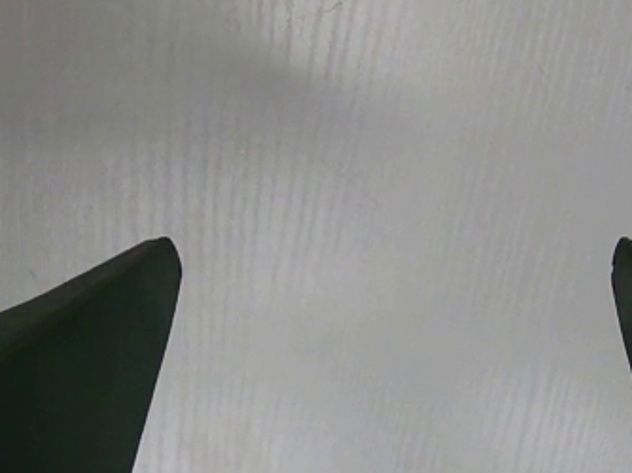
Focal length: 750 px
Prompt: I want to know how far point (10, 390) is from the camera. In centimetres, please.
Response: 9.4 centimetres

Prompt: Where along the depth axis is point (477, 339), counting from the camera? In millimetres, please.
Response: 268 millimetres

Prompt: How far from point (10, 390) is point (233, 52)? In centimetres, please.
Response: 12.7 centimetres

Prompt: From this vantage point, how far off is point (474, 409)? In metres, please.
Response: 0.280 metres

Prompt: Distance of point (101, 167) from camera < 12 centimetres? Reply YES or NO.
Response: NO

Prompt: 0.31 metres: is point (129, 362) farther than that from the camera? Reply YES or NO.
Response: NO

